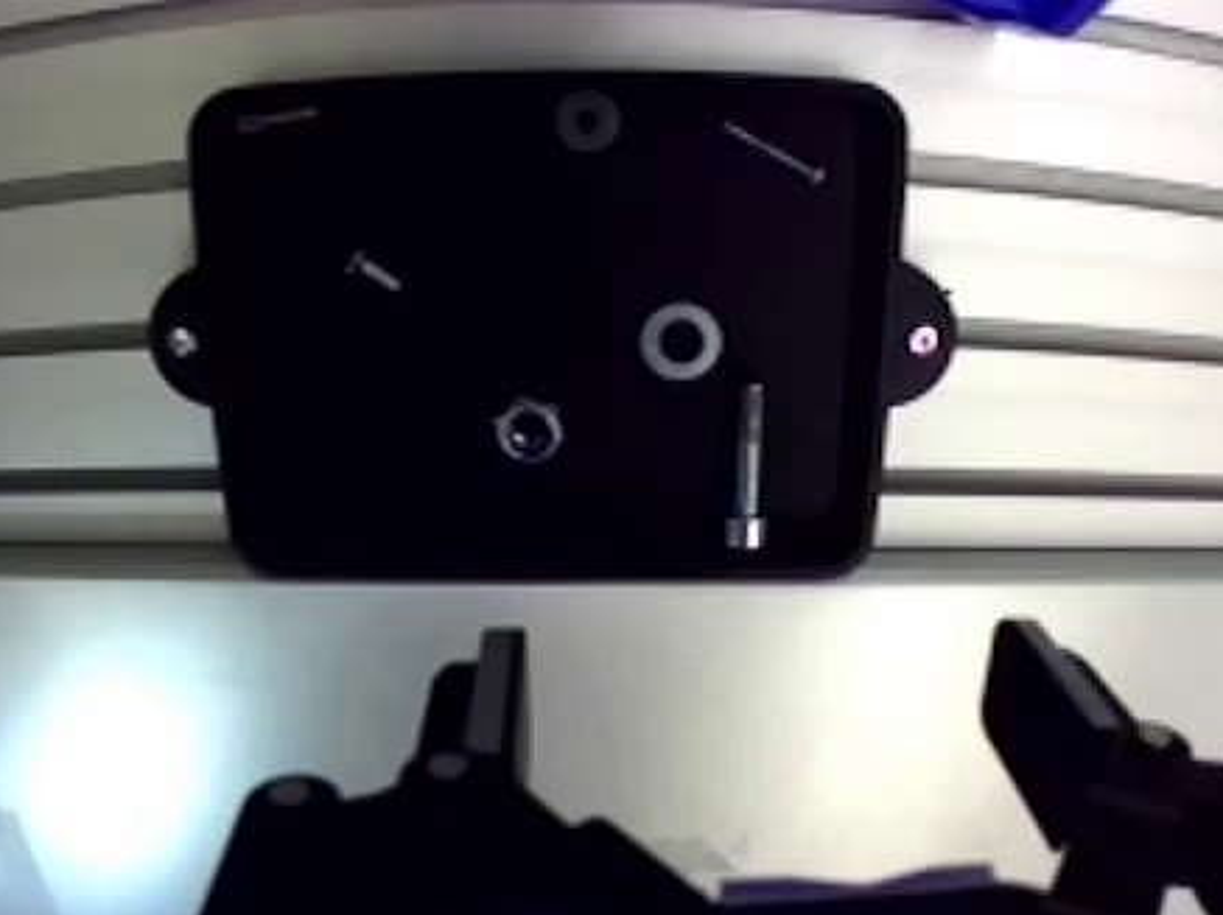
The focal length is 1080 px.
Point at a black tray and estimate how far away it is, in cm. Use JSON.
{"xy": [320, 421], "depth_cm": 31.4}
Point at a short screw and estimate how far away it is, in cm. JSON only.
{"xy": [376, 270], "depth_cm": 29.7}
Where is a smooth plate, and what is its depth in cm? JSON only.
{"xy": [93, 759], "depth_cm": 37.9}
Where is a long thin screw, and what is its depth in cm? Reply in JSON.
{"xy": [779, 152], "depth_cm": 28.3}
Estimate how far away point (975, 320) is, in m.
0.31
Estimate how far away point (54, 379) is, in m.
0.32
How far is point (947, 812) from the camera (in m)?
0.38
